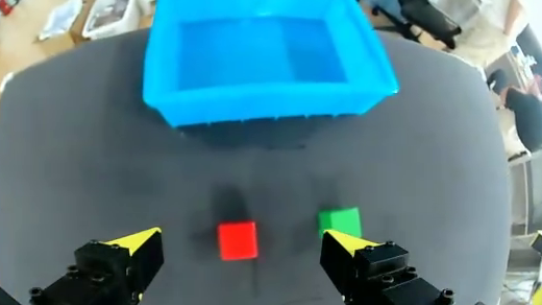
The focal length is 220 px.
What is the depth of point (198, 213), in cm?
20.2
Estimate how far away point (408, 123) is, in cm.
23.8
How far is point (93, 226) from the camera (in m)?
0.189
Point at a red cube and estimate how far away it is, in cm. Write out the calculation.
Position in the image: (238, 238)
Opposite edges: (218, 242), (257, 240)
Apparent size = sqrt((257 - 218)^2 + (242 - 240)^2) = 39 px
Actual size ≈ 3.2 cm
Depth = focal length * actual size / apparent size = 220 * 3.2 / 39 = 18.1 cm
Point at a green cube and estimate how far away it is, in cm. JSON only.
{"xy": [339, 223], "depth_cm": 17.7}
